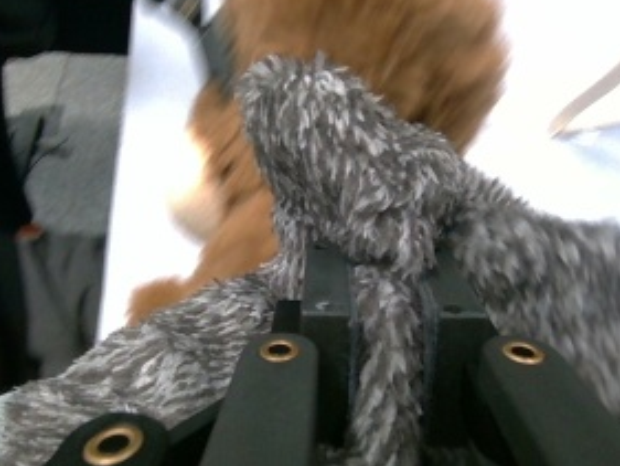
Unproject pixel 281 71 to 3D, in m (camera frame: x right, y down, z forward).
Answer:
(-0.006, -0.035, 0.104)

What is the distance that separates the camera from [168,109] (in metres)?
0.36

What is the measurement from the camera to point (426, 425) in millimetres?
77

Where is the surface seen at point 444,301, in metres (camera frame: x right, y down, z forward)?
(0.022, 0.011, 0.076)

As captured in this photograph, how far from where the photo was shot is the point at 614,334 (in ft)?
0.29

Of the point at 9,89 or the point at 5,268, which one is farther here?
the point at 9,89

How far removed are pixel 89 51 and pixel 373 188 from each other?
143.2 centimetres

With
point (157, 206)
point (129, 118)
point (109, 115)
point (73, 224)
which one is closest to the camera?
point (157, 206)

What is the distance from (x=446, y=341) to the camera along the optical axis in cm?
7.3

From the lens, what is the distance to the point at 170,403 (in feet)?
0.27

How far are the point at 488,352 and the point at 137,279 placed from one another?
23.8 centimetres

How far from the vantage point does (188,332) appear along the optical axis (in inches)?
3.66

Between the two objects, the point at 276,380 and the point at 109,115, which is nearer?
the point at 276,380

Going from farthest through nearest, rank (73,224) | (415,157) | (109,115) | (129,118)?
(109,115)
(73,224)
(129,118)
(415,157)

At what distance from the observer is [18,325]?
1.176ft

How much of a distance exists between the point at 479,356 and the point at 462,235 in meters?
0.03

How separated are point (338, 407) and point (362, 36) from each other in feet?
0.37

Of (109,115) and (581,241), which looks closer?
(581,241)

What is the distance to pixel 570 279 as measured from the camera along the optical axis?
0.09m

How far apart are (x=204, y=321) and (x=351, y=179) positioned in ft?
0.13

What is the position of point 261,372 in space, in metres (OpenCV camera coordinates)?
(-0.006, 0.019, 0.064)

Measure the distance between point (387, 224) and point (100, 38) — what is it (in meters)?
1.39

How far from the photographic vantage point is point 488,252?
0.303ft
